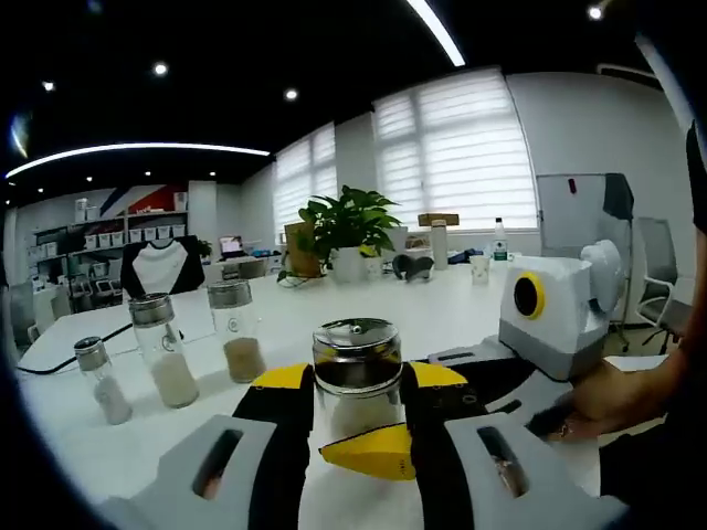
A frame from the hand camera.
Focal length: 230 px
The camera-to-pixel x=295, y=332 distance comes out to 400 millimeters.
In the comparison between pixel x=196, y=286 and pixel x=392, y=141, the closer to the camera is pixel x=196, y=286.
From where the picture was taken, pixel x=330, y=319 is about 464 millimeters away.
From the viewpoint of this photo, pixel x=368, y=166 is 2671 millimeters away.
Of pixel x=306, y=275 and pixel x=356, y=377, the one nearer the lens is pixel x=356, y=377.
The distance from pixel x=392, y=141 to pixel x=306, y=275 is 2149 millimeters.
